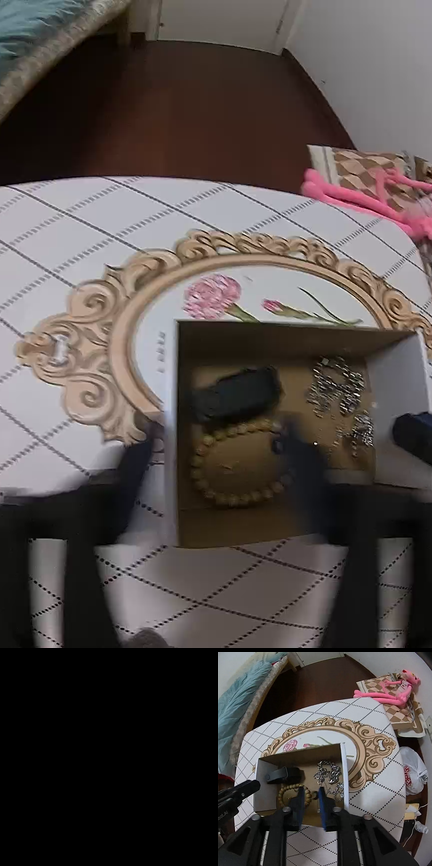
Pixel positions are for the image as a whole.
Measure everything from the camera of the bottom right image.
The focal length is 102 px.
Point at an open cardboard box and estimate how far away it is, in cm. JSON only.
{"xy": [264, 788], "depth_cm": 20.8}
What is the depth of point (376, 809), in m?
0.150
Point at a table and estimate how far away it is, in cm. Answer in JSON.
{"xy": [378, 783], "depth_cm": 16.3}
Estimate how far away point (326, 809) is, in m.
0.081
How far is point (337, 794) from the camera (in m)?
0.188
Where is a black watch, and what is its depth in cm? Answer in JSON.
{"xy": [285, 776], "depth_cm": 19.2}
